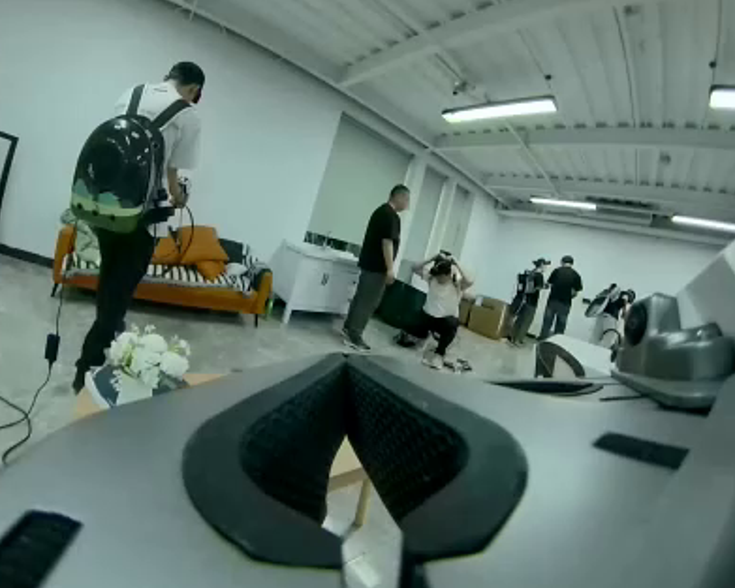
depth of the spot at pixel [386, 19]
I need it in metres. 1.58m
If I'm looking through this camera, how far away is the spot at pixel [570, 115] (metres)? 2.23m
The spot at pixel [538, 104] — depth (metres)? 1.78m
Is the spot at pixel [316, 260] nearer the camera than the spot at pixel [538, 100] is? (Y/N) N
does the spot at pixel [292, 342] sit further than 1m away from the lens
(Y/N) Y
